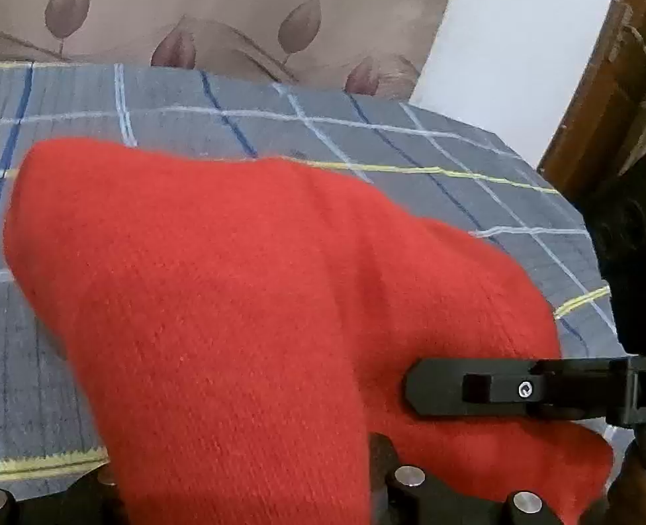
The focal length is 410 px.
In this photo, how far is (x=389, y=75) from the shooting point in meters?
0.588

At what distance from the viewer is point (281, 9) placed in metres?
0.435

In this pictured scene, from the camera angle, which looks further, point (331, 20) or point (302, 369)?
point (331, 20)

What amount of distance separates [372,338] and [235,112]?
351 mm

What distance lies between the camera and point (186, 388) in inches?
2.58

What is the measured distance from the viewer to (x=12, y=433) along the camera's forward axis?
113mm

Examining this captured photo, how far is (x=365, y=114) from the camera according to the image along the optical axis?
53.6 cm

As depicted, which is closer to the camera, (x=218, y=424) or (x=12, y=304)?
(x=218, y=424)

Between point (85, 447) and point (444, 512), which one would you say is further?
point (85, 447)

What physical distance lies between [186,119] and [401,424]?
345mm

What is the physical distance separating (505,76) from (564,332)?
57.4 cm

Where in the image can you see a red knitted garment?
[231,345]

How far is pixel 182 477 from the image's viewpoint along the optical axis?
6.0 centimetres

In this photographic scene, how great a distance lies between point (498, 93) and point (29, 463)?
0.855 meters

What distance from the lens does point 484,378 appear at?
12.1cm

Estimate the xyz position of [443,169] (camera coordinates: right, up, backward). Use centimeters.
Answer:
(15.2, 11.6, -48.7)

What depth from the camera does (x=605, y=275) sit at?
0.228m

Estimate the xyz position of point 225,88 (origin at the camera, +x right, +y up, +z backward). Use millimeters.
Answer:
(-109, 209, -447)
